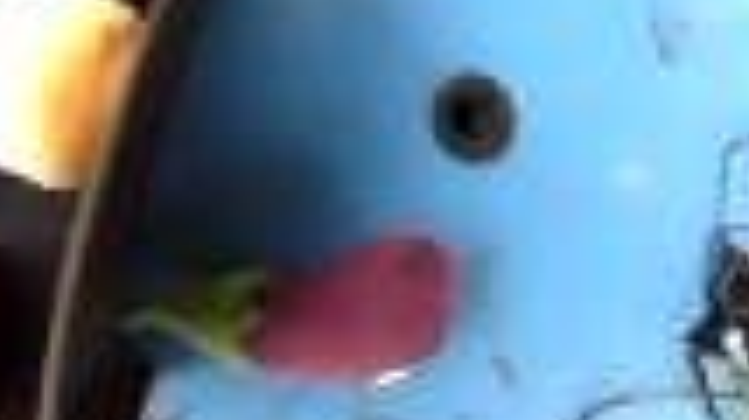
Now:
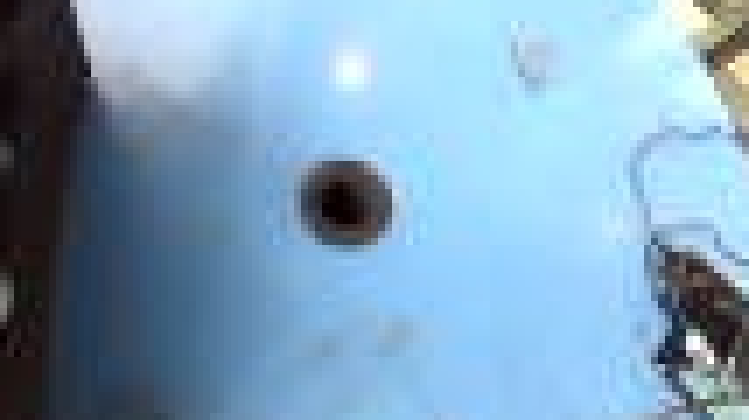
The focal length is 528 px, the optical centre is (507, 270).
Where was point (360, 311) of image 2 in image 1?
[461, 224]
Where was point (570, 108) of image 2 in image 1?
[688, 89]
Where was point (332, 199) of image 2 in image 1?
[465, 112]
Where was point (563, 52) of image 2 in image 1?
[696, 36]
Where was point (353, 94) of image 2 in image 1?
[512, 15]
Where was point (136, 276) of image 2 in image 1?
[258, 135]
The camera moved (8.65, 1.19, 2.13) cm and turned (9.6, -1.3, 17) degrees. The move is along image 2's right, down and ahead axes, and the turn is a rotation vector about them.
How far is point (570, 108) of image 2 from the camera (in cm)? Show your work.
In image 1: (688, 89)
Lens distortion: too large to triangulate
Estimated depth ≈ 54.3 cm
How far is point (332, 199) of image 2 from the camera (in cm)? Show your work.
In image 1: (465, 112)
Lens distortion: small
With the camera's turn undone = (465, 112) rotated by (-9.6, 1.3, -17) degrees = (448, 220)
Parallax in x = 448 − 332 = 116 px
Pixels from centre = 448 − 507 = -59 px
Depth = (focal length × move right − pixels from centre × move ahead) / parallax = (528 × 8.65 − (-59) × 2.13) / 116 = (4567.2 − (-125.67)) / 116 = 4692.87 / 116 = 40.5 cm
